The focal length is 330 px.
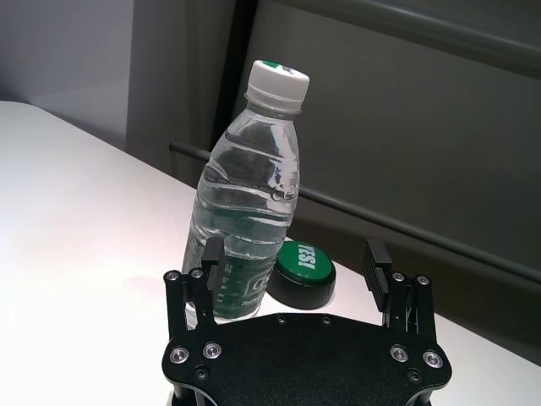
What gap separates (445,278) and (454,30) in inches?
25.56

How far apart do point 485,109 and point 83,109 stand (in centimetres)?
81.6

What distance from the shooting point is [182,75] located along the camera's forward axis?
0.689m

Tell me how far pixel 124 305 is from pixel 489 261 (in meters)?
0.664

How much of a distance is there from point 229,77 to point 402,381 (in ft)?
2.939

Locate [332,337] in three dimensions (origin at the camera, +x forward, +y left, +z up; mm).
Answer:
(105, -19, -41)

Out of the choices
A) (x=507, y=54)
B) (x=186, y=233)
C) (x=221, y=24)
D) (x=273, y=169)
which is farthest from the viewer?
(x=221, y=24)

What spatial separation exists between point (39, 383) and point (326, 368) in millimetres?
224

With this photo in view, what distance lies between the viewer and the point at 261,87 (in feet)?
0.516

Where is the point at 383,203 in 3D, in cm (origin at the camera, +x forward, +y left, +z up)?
(87.2, -29.0, 0.8)

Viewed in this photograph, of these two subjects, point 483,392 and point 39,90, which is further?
point 39,90

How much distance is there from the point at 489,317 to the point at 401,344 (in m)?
1.021

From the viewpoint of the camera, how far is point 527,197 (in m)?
0.767

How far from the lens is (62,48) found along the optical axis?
1.814 ft

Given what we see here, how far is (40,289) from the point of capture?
283 millimetres

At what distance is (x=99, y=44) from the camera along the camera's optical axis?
0.530 meters

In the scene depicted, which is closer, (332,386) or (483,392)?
(332,386)

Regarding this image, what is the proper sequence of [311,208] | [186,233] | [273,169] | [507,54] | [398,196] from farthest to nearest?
[311,208] → [398,196] → [507,54] → [186,233] → [273,169]

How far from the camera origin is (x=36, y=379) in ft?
0.730

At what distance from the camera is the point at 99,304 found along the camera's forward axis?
0.938 ft

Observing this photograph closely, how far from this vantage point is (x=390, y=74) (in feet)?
2.451

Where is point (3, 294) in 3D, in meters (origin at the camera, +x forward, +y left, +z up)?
(0.270, 0.220, -0.072)

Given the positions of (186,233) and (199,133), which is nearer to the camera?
(186,233)
